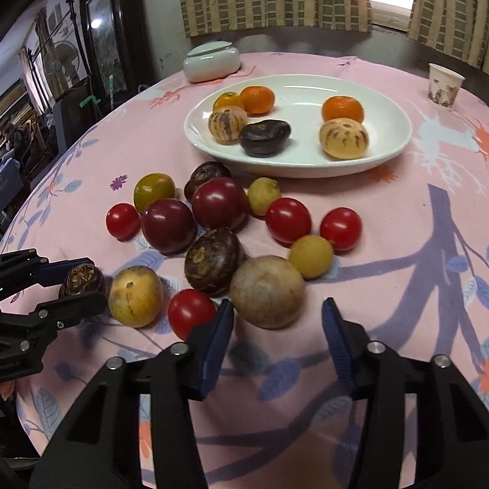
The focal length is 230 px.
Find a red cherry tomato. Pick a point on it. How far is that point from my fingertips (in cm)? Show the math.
Where the fingertips would meet: at (280, 309), depth ≈ 12.9 cm
Red cherry tomato: at (341, 225), depth ≈ 14.1 cm
Ahead = object depth - fingertip depth = 14.1 - 12.9 = 1.2 cm
Right of the fingertips ≈ 3.8 cm
Down from the fingertips ≈ -4.9 cm
Straight-line distance = √(ahead² + right² + down²) = √(1.2² + 3.8² + (-4.9)²) = 6.3 cm
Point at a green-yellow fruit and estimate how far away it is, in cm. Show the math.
Position in the image: (312, 253)
Edge pixels: (298, 239), (326, 271)
Size in pixels = √((326 - 298)² + (271 - 239)²) = 43 px
True size ≈ 2.6 cm
Distance = focal length · true size / size in pixels = 230 · 2.6 / 43 = 13.9 cm
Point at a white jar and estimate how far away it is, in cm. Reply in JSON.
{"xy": [213, 60], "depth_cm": 36.9}
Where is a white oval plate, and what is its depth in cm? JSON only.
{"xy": [301, 96], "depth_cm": 28.5}
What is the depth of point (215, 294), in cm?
13.9
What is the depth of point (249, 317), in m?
0.117
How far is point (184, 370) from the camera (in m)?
0.068
